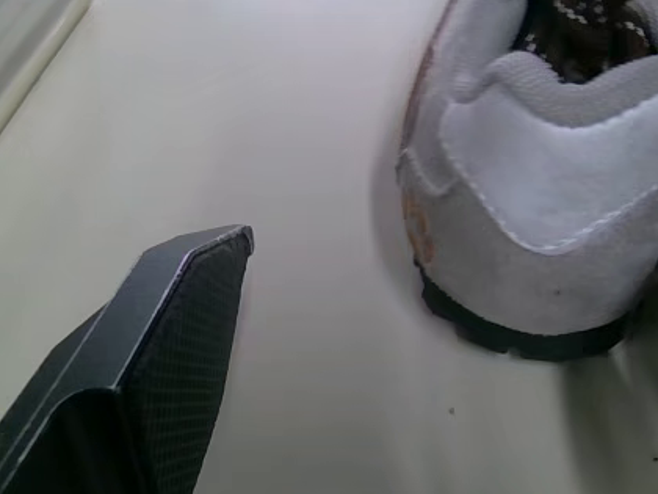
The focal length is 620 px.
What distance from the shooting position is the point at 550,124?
0.097 m

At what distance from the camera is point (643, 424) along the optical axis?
0.343ft

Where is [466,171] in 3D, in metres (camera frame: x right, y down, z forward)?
(0.023, -0.013, 0.103)

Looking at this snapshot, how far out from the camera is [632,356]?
11.1 centimetres

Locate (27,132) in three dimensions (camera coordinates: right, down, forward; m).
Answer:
(-0.087, -0.033, 0.183)

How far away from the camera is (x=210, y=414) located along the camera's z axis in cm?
8.5

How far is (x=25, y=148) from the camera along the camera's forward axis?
0.586ft

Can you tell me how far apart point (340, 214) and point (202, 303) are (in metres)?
0.067

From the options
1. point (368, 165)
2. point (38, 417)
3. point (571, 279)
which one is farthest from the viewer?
point (368, 165)

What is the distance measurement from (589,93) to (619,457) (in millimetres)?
62

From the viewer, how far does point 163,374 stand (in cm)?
7.0

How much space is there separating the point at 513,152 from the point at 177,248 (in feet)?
0.182

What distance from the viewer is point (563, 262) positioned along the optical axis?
9.9 cm

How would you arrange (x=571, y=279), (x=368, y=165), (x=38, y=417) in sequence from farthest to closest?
(x=368, y=165), (x=571, y=279), (x=38, y=417)

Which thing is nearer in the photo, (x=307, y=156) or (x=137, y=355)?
(x=137, y=355)

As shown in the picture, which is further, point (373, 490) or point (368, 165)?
point (368, 165)

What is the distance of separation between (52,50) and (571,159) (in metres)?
0.180

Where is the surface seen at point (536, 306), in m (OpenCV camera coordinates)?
(0.037, 0.011, 0.106)

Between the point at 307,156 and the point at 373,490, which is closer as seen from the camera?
the point at 373,490

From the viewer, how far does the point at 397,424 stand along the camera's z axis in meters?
0.111

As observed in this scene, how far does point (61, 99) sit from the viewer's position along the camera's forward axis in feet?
0.633

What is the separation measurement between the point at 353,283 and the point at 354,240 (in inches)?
0.47

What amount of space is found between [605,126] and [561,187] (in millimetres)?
12
